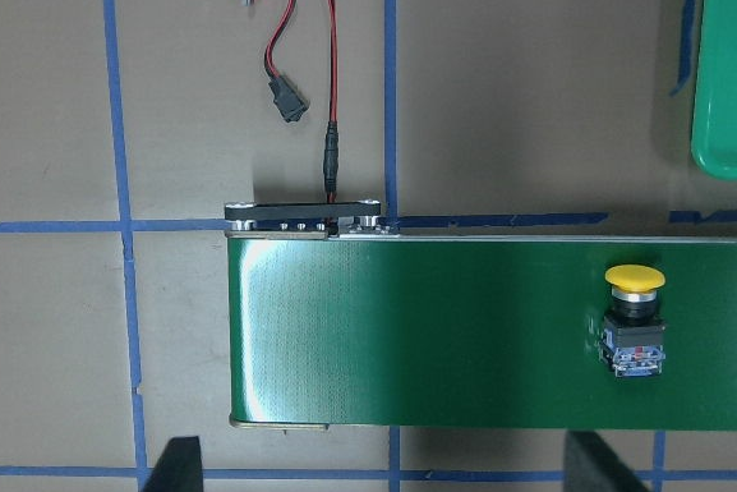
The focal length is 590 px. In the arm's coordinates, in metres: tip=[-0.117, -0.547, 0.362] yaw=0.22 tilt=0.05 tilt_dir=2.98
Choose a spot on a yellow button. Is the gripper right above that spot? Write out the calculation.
Yellow button: pixel (632, 279)
Spot straight below the gripper: (367, 271)
Error right in the picture ≈ 0.193 m
Error up in the picture ≈ -0.007 m
Picture right, in the arm's axes = (cos(yaw), sin(yaw)) = (cos(0.22), sin(0.22)) = (0.976, 0.218)
Picture up, in the arm's axes = (-sin(yaw), cos(yaw)) = (-0.218, 0.976)
Move = error right × picture right + error up × picture up = 0.193 × (0.976, 0.218) + (-0.007) × (-0.218, 0.976) = (0.190, 0.035) m
Target = tip + move = (-0.117, -0.547) + (0.190, 0.035) = (0.073, -0.512) m
Distance to move = √(0.190² + 0.035²) = 0.193 m
Lined up (within 0.02 m)? 0.193 ≥ 0.02, so no
